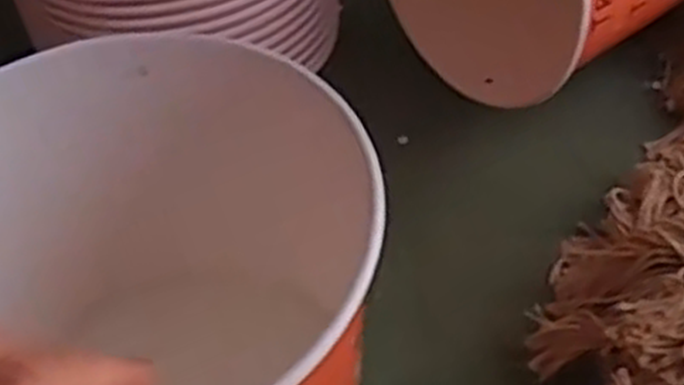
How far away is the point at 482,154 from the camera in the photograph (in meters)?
0.480

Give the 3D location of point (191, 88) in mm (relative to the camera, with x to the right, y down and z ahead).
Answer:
(-57, -40, 370)

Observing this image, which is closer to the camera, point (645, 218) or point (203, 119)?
point (203, 119)

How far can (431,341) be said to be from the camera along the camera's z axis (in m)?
0.413

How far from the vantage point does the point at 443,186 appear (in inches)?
18.52

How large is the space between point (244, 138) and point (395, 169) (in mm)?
116

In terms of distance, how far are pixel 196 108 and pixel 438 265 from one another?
13.7 cm

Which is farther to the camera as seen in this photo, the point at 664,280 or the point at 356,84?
the point at 356,84

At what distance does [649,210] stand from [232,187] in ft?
0.619

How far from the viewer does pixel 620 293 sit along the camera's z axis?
0.380 m

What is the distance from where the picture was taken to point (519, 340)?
0.407 m

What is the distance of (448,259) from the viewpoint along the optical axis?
1.452 ft

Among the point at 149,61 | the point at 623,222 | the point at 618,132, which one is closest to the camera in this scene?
the point at 149,61

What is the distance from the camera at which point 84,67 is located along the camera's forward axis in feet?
1.158

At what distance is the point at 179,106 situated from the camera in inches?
14.62

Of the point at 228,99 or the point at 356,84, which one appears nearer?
the point at 228,99

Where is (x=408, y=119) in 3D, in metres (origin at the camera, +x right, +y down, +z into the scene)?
(0.035, -0.038, 0.495)

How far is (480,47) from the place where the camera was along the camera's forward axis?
498mm

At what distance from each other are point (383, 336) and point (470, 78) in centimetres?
16.1

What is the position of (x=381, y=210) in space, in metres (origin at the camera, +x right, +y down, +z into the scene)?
(0.012, 0.005, 0.293)

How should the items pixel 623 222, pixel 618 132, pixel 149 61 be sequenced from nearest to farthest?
pixel 149 61 < pixel 623 222 < pixel 618 132

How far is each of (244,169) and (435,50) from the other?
171 mm

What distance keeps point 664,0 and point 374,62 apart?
0.535ft
